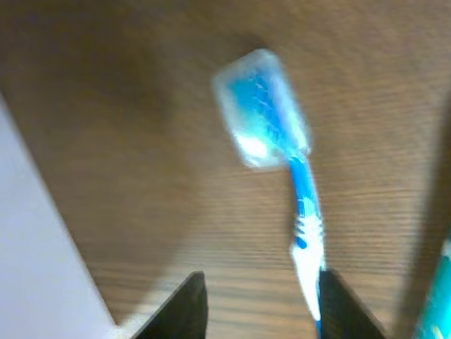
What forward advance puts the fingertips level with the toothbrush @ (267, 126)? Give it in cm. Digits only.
3.9
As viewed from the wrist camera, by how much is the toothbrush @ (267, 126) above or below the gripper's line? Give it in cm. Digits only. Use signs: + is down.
-3.4
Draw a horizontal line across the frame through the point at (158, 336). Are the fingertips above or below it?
above
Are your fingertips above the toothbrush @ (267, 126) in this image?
no
